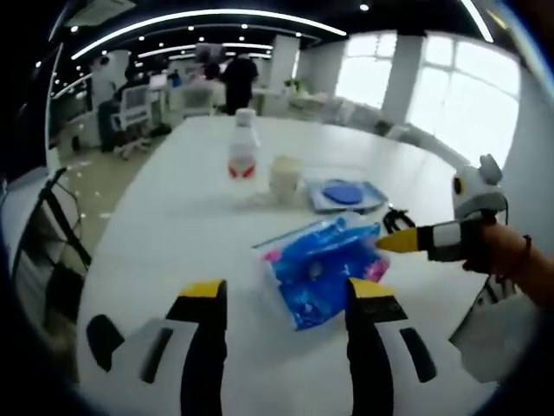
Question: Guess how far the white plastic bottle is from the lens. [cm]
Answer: approx. 27.9 cm

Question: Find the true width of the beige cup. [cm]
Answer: approx. 5.3 cm

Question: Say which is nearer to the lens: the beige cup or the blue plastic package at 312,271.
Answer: the blue plastic package

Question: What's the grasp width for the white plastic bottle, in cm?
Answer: approx. 4.9 cm

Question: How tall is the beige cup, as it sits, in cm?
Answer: approx. 7.6 cm

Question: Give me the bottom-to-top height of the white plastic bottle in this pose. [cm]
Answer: approx. 16.8 cm

